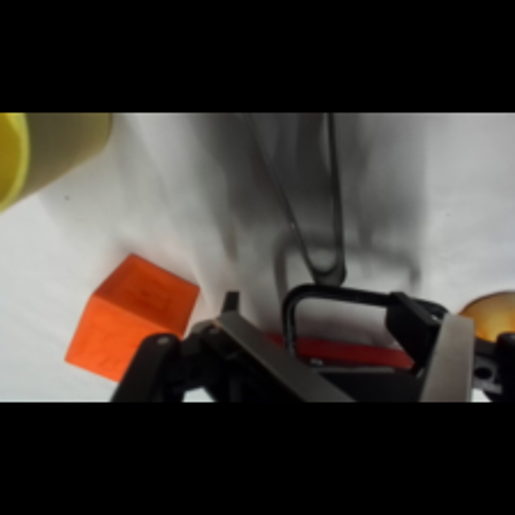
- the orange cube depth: 168 millimetres
